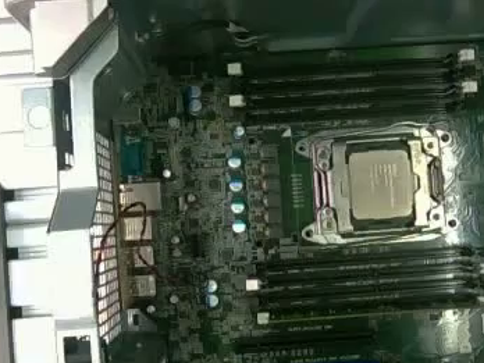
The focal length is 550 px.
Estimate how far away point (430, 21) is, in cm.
32.7
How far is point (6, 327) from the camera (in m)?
0.364
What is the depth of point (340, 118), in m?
0.360
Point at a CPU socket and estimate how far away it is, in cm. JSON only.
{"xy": [377, 177], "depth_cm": 35.2}
